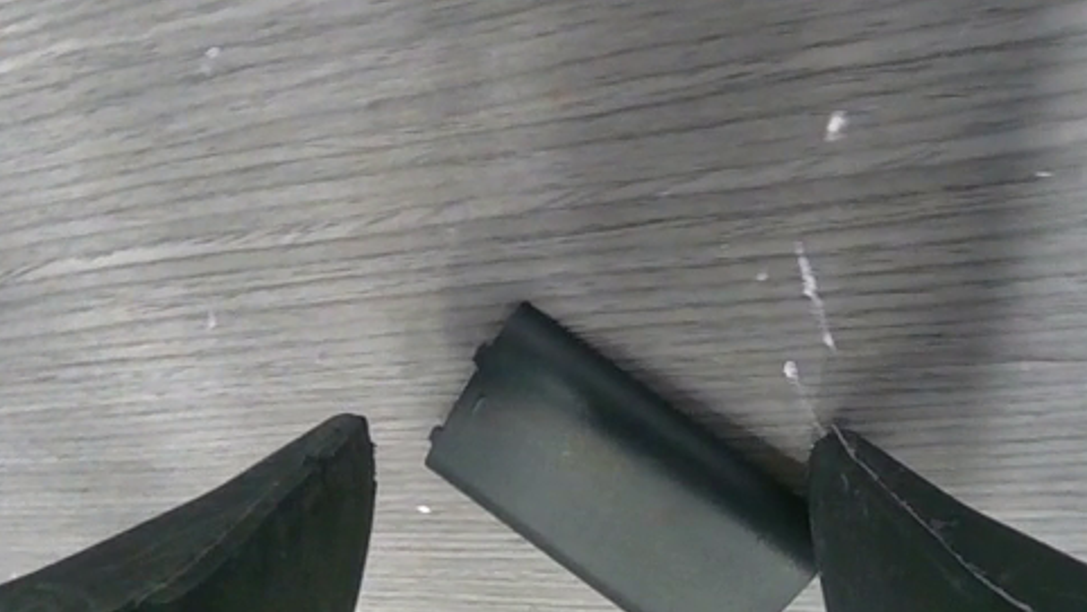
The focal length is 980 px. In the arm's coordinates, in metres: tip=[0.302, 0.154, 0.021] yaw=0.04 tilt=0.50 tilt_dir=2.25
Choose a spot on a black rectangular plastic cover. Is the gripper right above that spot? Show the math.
Black rectangular plastic cover: at (566, 450)
Spot straight below the gripper: (601, 420)
Gap right in the image ≈ -0.006 m
Gap up in the image ≈ -0.007 m
Image right, in the arm's axes = (cos(yaw), sin(yaw)) = (cos(0.04), sin(0.04)) = (0.999, 0.040)
Image up, in the arm's axes = (-sin(yaw), cos(yaw)) = (-0.040, 0.999)
Move = gap right × image right + gap up × image up = -0.006 × (0.999, 0.040) + (-0.007) × (-0.040, 0.999) = (-0.006, -0.007) m
Goal = tip + move = (0.302, 0.154) + (-0.006, -0.007) = (0.296, 0.147) m
Distance to move = √((-0.006)² + (-0.007)²) = 0.009 m
Lined up (within 0.02 m)? 0.009 < 0.02, so yes
